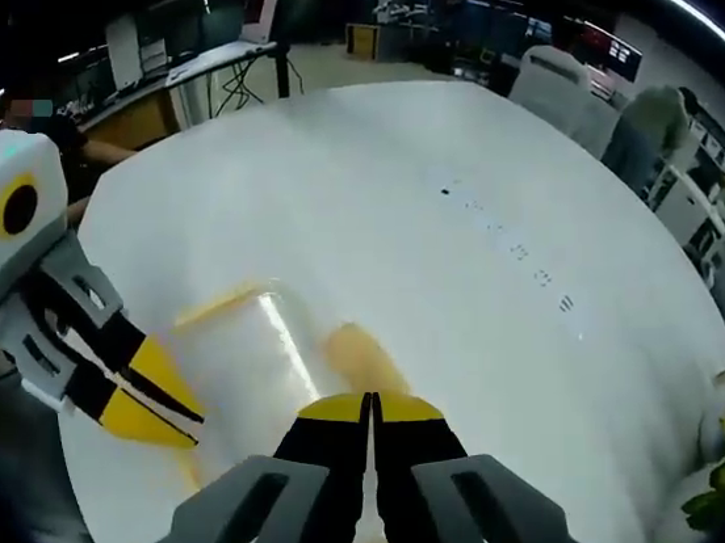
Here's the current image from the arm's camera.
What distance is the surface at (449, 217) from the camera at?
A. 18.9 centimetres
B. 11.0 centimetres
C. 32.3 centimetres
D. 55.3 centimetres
C.
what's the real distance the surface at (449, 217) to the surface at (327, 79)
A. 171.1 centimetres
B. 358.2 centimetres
B.
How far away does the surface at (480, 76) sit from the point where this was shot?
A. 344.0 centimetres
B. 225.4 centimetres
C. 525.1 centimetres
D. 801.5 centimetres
A.
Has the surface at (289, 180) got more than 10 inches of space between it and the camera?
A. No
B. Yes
B.
